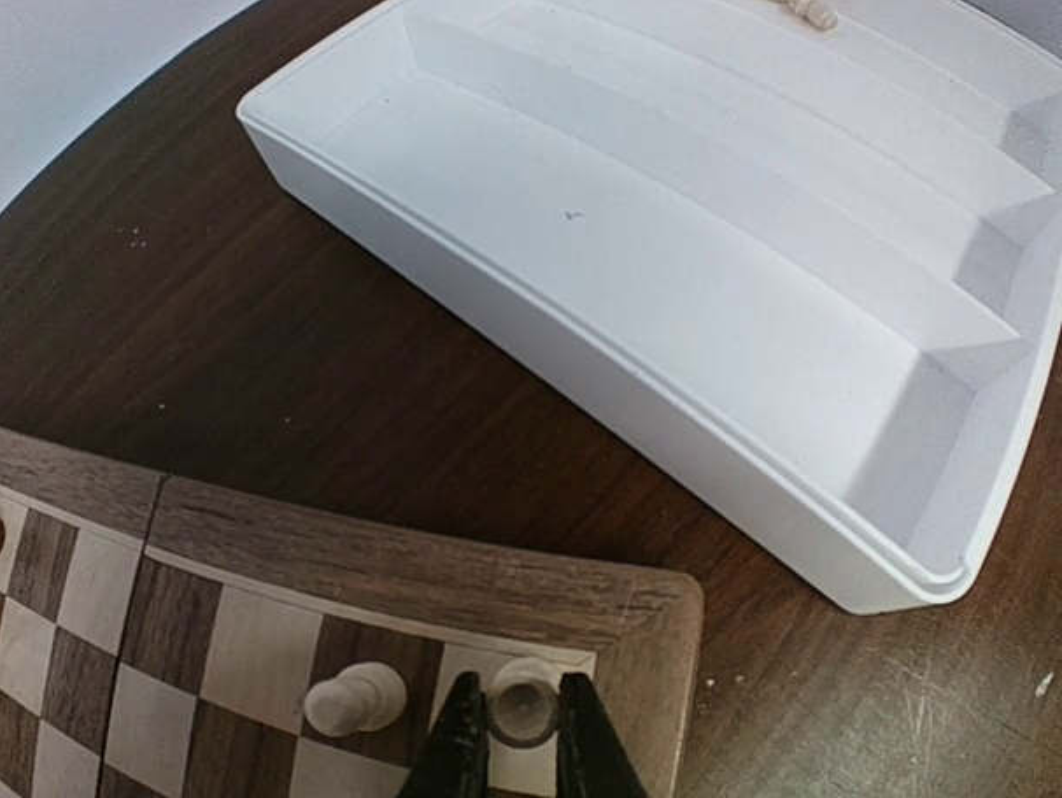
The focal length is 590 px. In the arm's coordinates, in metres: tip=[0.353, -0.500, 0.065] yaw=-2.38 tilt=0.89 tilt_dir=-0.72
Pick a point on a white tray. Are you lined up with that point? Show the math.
White tray: at (768, 237)
Where the gripper would land if lowered straight down: (524, 700)
Error right in the picture ≈ 0.076 m
Error up in the picture ≈ 0.132 m
Picture right, in the arm's axes = (cos(yaw), sin(yaw)) = (cos(-2.38), sin(-2.38)) = (-0.724, -0.690)
Picture up, in the arm's axes = (-sin(yaw), cos(yaw)) = (0.690, -0.724)
Move = error right × picture right + error up × picture up = 0.076 × (-0.724, -0.690) + 0.132 × (0.690, -0.724) = (0.036, -0.148) m
Goal = tip + move = (0.353, -0.500) + (0.036, -0.148) = (0.389, -0.648) m
Distance to move = √(0.036² + (-0.148)²) = 0.152 m
Lined up (within 0.02 m)? 0.152 ≥ 0.02, so no
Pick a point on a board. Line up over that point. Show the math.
Board: at (169, 612)
Where the gripper would land if lowered straight down: (524, 700)
Error right in the picture ≈ -0.095 m
Error up in the picture ≈ 0.012 m
Picture right, in the arm's axes = (cos(yaw), sin(yaw)) = (cos(-2.38), sin(-2.38)) = (-0.724, -0.690)
Picture up, in the arm's axes = (-sin(yaw), cos(yaw)) = (0.690, -0.724)
Move = error right × picture right + error up × picture up = -0.095 × (-0.724, -0.690) + 0.012 × (0.690, -0.724) = (0.077, 0.057) m
Goal = tip + move = (0.353, -0.500) + (0.077, 0.057) = (0.430, -0.443) m
Distance to move = √(0.077² + 0.057²) = 0.096 m
Lined up to begin with (within 0.02 m)? 0.096 ≥ 0.02, so no
